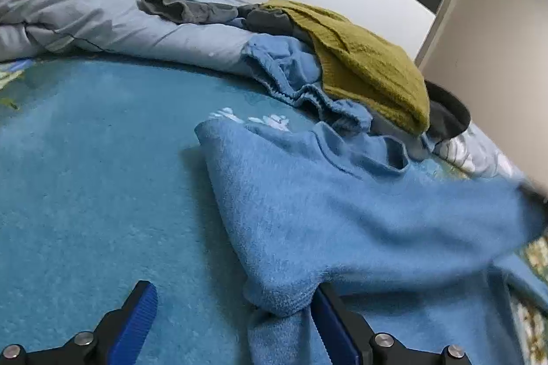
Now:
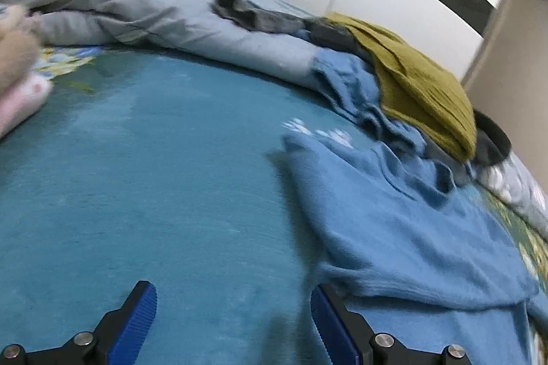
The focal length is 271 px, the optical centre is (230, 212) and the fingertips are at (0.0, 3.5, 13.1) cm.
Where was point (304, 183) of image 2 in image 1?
[219, 174]
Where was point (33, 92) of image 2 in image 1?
out of view
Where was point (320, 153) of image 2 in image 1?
[240, 139]
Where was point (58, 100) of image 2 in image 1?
out of view
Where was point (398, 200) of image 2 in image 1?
[340, 180]
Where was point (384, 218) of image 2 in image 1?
[322, 203]
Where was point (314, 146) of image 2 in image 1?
[232, 133]
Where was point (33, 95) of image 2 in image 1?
out of view
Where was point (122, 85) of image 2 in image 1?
[46, 95]
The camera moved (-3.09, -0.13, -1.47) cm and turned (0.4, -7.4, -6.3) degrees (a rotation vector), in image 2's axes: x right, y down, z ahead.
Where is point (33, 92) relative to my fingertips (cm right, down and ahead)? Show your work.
Same point in image 1: out of view, so can't triangulate
Estimated depth ≈ 16.9 cm
Right of the camera ≈ -16.8 cm
Down from the camera ≈ -10.3 cm
From the fingertips = (right, down, depth) - fingertips = (-16.8, -10.3, 16.9) - (0.0, 3.5, 13.1) = (-16.8, -13.8, 3.8) cm
Between the fingers? no
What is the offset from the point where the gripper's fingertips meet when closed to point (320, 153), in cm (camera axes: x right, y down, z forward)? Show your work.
Same point in image 1: (240, 139)
Lens distortion: too large to triangulate
Estimated depth ≈ 19.4 cm
Right of the camera ≈ 6.9 cm
Down from the camera ≈ -4.5 cm
From the fingertips = (right, down, depth) - fingertips = (6.9, -4.5, 19.4) - (0.0, 3.5, 13.1) = (6.9, -8.0, 6.3) cm
Between the fingers? no
